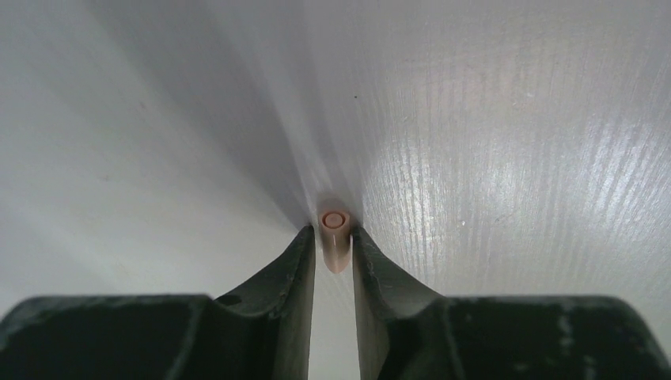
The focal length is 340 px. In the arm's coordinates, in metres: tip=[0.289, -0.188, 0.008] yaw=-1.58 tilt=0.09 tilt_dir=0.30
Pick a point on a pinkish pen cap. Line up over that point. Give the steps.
Pinkish pen cap: pixel (335, 248)
Going straight down, the gripper lands at: (333, 231)
Offset right in the image ≈ 0.001 m
Offset up in the image ≈ -0.003 m
Image right, in the arm's axes = (cos(yaw), sin(yaw)) = (cos(-1.58), sin(-1.58)) = (-0.009, -1.000)
Image up, in the arm's axes = (-sin(yaw), cos(yaw)) = (1.000, -0.009)
Move = offset right × image right + offset up × image up = 0.001 × (-0.009, -1.000) + (-0.003) × (1.000, -0.009) = (-0.003, -0.001) m
Goal = tip + move = (0.289, -0.188) + (-0.003, -0.001) = (0.286, -0.189) m
Distance to move = √((-0.003)² + (-0.001)²) = 0.003 m
Lined up before the move (within 0.02 m)? 0.003 < 0.02, so yes
